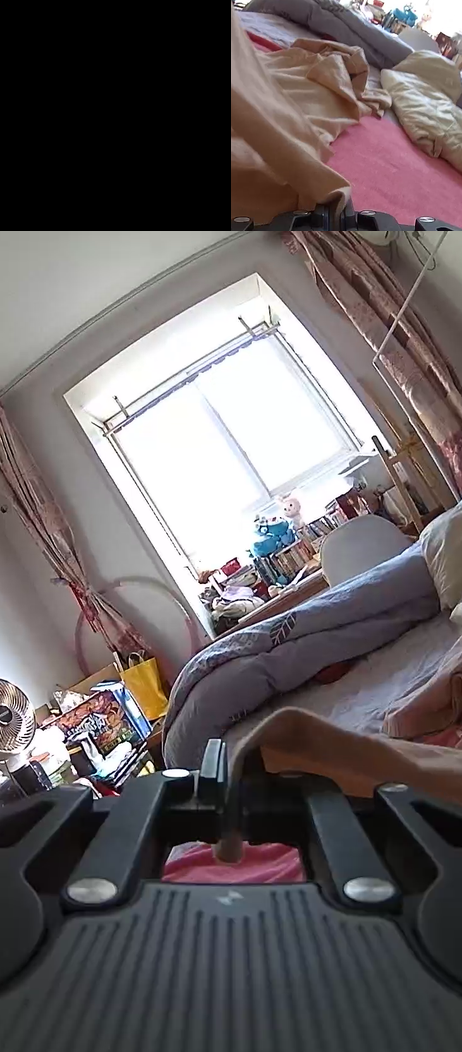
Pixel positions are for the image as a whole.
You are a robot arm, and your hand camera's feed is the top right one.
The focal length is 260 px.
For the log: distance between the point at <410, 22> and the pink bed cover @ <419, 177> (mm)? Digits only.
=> 2888
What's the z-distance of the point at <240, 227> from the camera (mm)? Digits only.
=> 77
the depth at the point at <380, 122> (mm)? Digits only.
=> 542
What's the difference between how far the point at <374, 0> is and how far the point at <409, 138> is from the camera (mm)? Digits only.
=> 2391
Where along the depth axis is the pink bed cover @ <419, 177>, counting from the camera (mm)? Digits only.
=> 407
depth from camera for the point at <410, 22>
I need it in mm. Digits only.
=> 2962
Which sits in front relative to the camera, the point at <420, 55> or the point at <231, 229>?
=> point at <231, 229>
